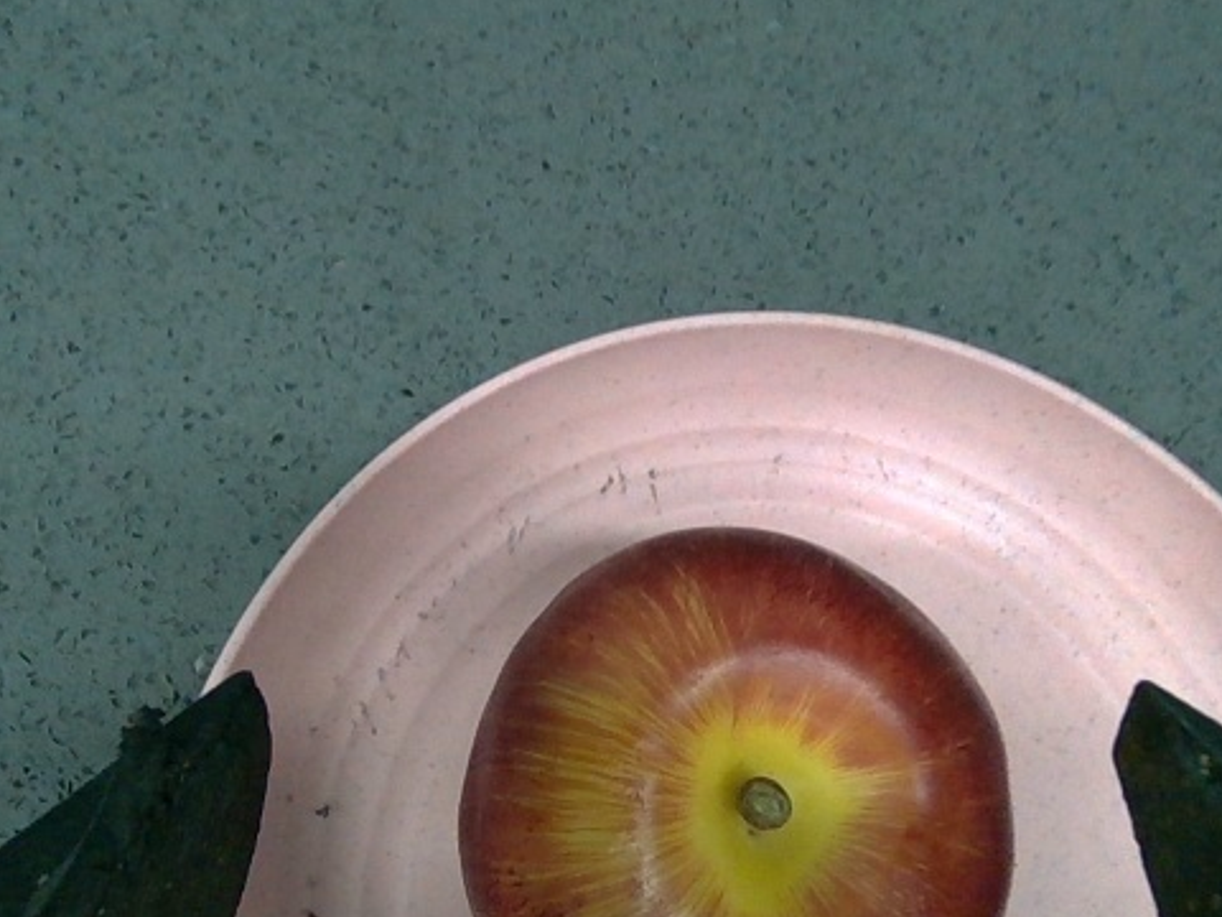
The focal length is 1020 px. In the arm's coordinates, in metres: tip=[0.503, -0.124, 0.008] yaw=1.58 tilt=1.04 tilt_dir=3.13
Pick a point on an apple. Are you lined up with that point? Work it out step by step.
Apple: pixel (739, 839)
Going straight down, the gripper lands at: (662, 776)
Error right in the image ≈ 0.010 m
Error up in the image ≈ -0.007 m
Image right, in the arm's axes = (cos(yaw), sin(yaw)) = (cos(1.58), sin(1.58)) = (-0.009, 1.000)
Image up, in the arm's axes = (-sin(yaw), cos(yaw)) = (-1.000, -0.009)
Move = error right × image right + error up × image up = 0.010 × (-0.009, 1.000) + (-0.007) × (-1.000, -0.009) = (0.007, 0.010) m
Goal = tip + move = (0.503, -0.124) + (0.007, 0.010) = (0.510, -0.114) m
Distance to move = √(0.007² + 0.010²) = 0.012 m
Lined up (within 0.02 m)? 0.012 < 0.02, so yes
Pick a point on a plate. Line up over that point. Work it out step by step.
Plate: pixel (1085, 571)
Going straight down, the gripper lands at: (662, 776)
Error right in the image ≈ 0.098 m
Error up in the image ≈ 0.062 m
Image right, in the arm's axes = (cos(yaw), sin(yaw)) = (cos(1.58), sin(1.58)) = (-0.009, 1.000)
Image up, in the arm's axes = (-sin(yaw), cos(yaw)) = (-1.000, -0.009)
Move = error right × image right + error up × image up = 0.098 × (-0.009, 1.000) + 0.062 × (-1.000, -0.009) = (-0.063, 0.097) m
Goal = tip + move = (0.503, -0.124) + (-0.063, 0.097) = (0.440, -0.027) m
Distance to move = √((-0.063)² + 0.097²) = 0.116 m
Lined up before moving (within 0.02 m)? 0.116 ≥ 0.02, so no
